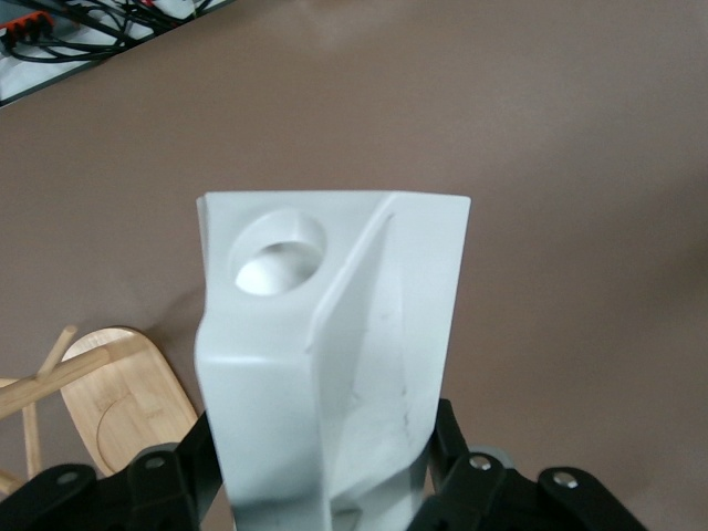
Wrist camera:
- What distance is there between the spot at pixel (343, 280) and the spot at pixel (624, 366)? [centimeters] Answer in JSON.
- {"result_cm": 64.8}
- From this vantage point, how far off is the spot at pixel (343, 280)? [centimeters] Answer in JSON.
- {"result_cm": 10.9}
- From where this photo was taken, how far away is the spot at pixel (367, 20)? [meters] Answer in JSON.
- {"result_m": 0.560}
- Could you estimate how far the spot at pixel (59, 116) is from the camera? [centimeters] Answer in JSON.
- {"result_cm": 53.0}
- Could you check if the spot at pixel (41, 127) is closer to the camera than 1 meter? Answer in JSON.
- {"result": true}
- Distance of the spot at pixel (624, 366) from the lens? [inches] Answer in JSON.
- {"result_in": 24.0}
